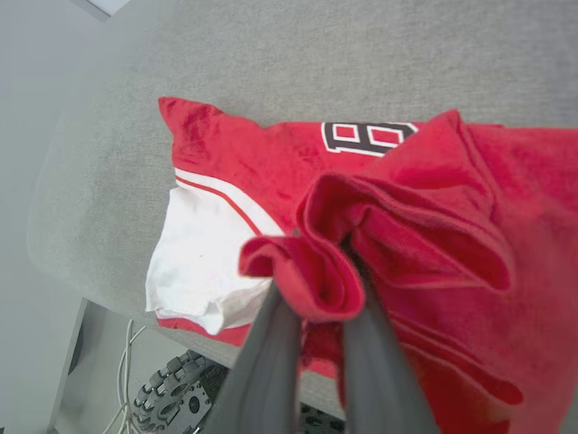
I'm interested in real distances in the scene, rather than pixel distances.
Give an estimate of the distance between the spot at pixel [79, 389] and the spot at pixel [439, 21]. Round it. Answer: Approximately 1.43 m.
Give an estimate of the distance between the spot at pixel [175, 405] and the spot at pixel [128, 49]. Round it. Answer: Approximately 0.57 m.
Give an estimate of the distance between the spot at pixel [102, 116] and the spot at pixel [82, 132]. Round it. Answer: Approximately 0.07 m.
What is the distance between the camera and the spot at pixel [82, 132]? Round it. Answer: Approximately 0.48 m.
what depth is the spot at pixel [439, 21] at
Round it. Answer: Approximately 0.17 m.
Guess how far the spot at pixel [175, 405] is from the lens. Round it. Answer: Approximately 0.49 m.
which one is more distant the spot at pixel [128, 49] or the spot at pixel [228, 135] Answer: The spot at pixel [128, 49].
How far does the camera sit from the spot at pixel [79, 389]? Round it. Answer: Approximately 1.08 m.
